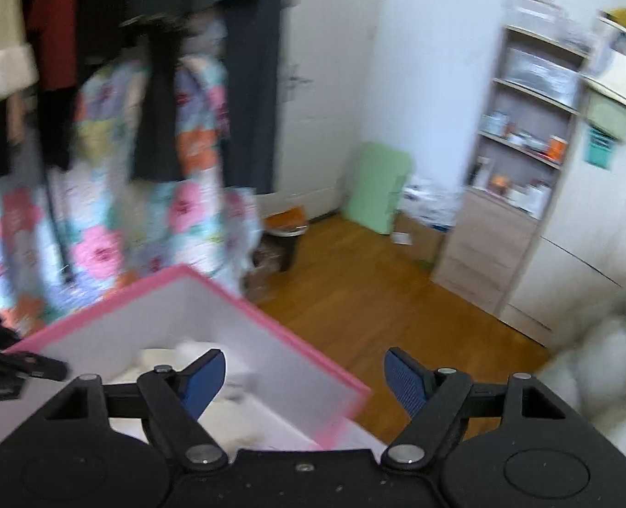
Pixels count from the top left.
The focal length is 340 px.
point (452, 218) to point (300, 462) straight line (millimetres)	2047
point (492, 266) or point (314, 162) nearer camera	point (492, 266)
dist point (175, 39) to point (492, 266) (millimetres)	1782
